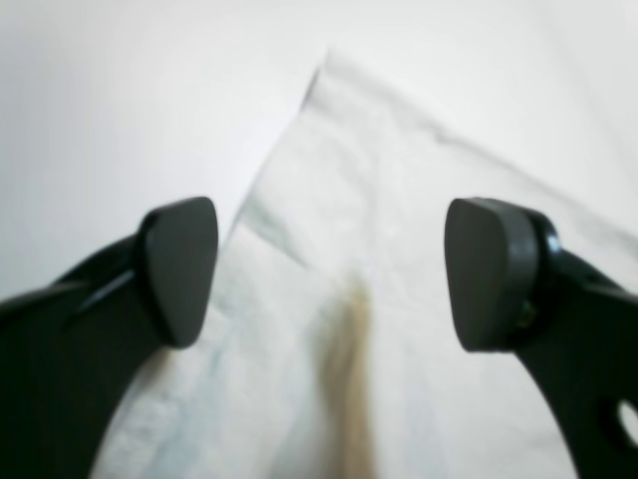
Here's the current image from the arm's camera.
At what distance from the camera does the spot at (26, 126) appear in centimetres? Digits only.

16.8

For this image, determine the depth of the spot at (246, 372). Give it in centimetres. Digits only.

16.1

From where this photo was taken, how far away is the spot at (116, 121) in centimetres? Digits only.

17.6

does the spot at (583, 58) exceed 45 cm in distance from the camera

nope

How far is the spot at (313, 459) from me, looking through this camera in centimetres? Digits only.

15.9

